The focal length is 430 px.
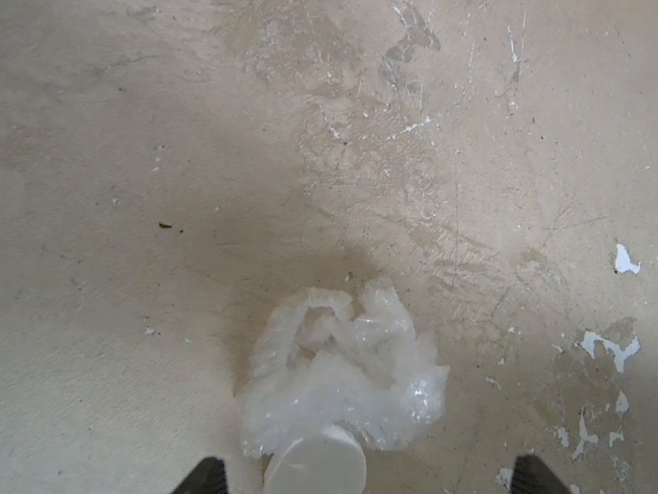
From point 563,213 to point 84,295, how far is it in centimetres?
28.7

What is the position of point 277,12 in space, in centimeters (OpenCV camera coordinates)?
(-2.6, -11.7, 23.0)

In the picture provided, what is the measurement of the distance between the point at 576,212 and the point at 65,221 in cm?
30.6

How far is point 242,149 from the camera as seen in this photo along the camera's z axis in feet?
0.697

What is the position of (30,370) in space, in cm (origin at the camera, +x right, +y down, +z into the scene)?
(-10.9, 4.3, 17.3)

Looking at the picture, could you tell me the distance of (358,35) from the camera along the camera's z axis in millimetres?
246

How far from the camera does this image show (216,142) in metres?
0.209

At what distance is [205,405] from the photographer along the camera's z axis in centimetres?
19.1

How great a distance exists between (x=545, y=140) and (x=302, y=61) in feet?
0.596

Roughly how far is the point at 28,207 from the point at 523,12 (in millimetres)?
326

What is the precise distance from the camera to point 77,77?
19.2 cm

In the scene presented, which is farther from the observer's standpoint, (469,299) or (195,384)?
(469,299)

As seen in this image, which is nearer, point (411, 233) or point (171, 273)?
point (171, 273)

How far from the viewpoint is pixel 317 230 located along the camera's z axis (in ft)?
0.723

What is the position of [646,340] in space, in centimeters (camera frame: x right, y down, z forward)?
(24.4, 6.7, 30.3)

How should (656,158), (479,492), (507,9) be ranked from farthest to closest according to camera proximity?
(656,158), (507,9), (479,492)

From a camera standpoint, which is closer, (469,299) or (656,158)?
(469,299)

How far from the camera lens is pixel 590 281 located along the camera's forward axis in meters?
0.288

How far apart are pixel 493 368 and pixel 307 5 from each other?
0.730 feet

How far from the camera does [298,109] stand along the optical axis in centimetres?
22.6

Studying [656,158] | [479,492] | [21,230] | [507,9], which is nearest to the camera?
[21,230]

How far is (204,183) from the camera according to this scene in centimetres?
20.4

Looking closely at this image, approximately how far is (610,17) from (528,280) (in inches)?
9.84
